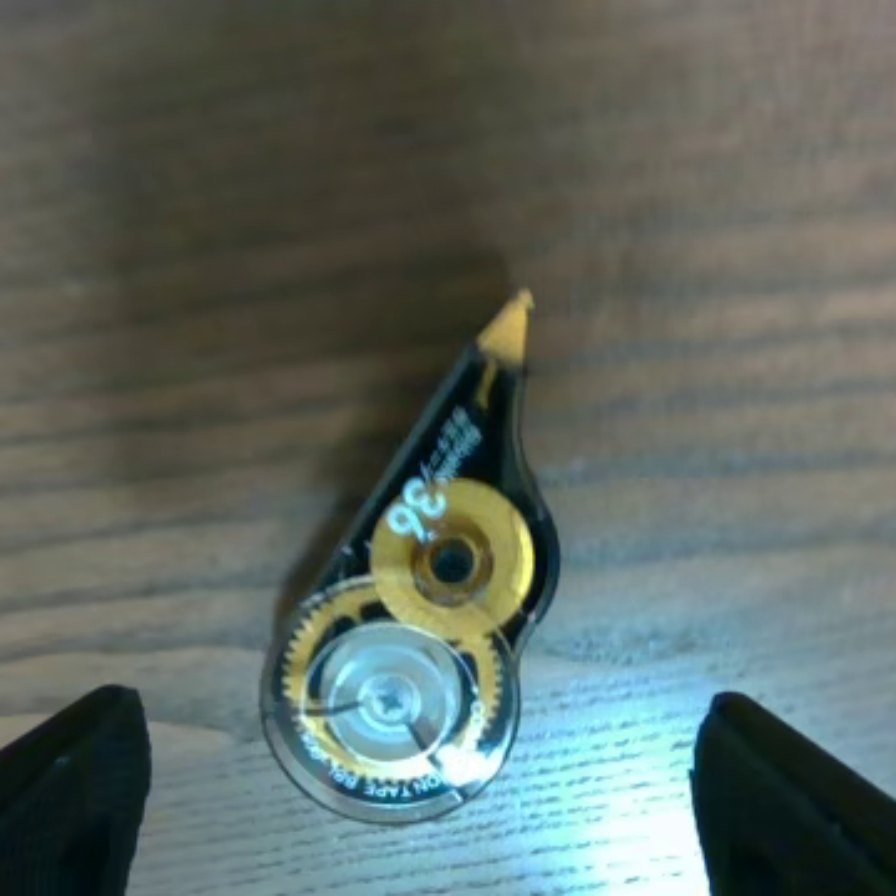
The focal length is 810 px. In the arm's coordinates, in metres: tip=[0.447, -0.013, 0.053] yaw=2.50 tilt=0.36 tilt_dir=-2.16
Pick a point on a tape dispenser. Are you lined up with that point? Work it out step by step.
Tape dispenser: pixel (411, 620)
Going straight down, the gripper lands at: (417, 616)
Error right in the image: about -0.001 m
Error up in the image: about -0.001 m
Image right, in the arm's axes = (cos(yaw), sin(yaw)) = (cos(2.50), sin(2.50)) = (-0.801, 0.598)
Image up, in the arm's axes = (-sin(yaw), cos(yaw)) = (-0.598, -0.801)
Move = error right * image right + error up * image up = -0.001 * (-0.801, 0.598) + (-0.001) * (-0.598, -0.801) = (0.001, 0.000) m
New position = tip + move = (0.447, -0.013) + (0.001, 0.000) = (0.448, -0.013) m
Distance to move = sqrt(0.001^2 + 0.000^2) = 0.001 m
Lined up (within 0.02 m)? 0.001 < 0.02, so yes
